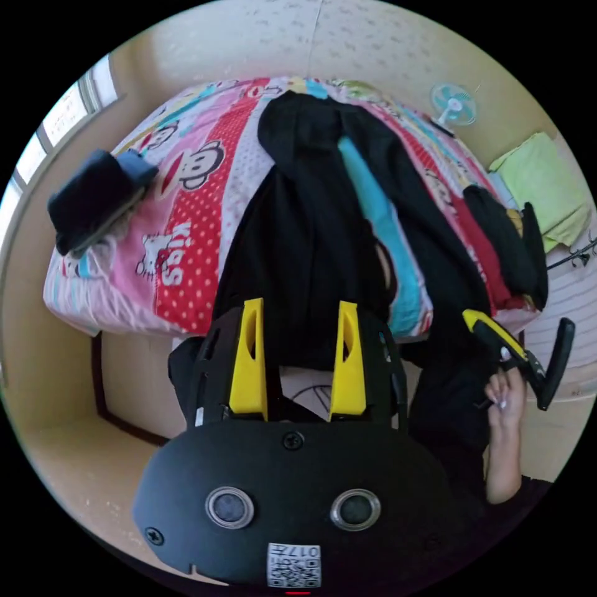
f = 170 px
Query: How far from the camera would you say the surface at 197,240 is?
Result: ~0.240 m.
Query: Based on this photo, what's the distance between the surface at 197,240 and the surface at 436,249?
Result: ~0.453 m.
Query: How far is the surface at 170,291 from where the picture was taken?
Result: ~0.224 m.
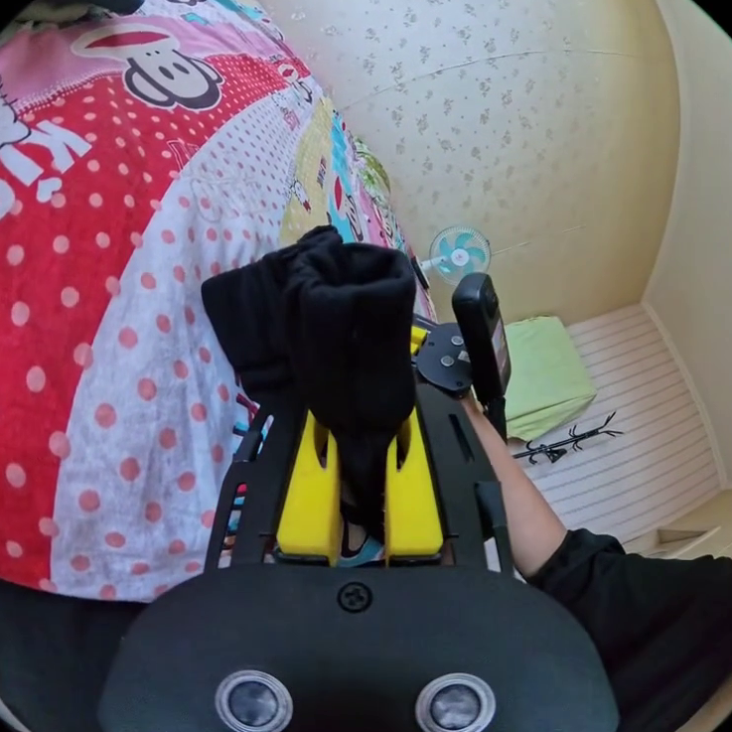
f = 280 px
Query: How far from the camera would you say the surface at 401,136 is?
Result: ~1.195 m.
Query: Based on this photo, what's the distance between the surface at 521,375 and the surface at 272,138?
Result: ~2.358 m.
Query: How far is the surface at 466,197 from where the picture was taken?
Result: ~1.481 m.
